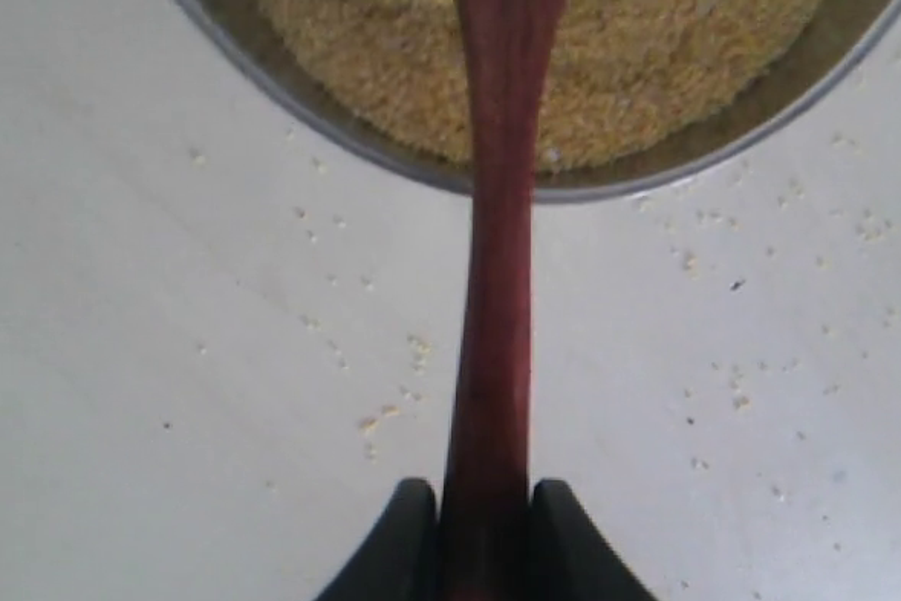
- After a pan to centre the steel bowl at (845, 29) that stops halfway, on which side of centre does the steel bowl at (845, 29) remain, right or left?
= right
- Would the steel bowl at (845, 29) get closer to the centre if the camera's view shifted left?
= no
